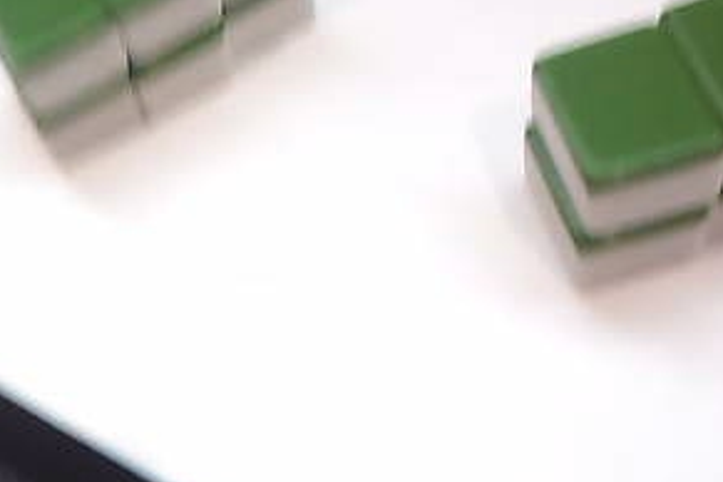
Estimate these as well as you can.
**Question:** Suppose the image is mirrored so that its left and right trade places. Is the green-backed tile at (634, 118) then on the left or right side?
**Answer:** Left.

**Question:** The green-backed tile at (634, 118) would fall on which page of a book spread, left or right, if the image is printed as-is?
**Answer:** Right.

